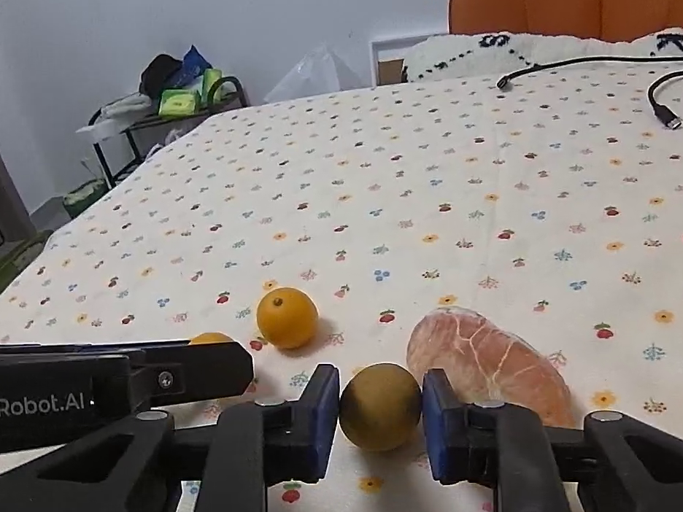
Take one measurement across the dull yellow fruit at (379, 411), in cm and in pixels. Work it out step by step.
Physical span ≈ 2.3 cm
Edges: (379, 364), (379, 451)
Span in pixels = 451 - 364 = 87 px
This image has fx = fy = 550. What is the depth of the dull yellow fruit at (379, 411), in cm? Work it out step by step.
Distance from the camera = focal length * physical span / span in pixels = 550 * 2.3 / 87 = 14.5 cm
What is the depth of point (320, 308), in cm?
24.1
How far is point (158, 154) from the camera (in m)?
0.486
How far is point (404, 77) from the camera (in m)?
0.862
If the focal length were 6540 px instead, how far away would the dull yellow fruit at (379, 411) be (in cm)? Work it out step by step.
Distance from the camera = focal length * physical span / span in pixels = 6540 * 2.3 / 87 = 172.9 cm
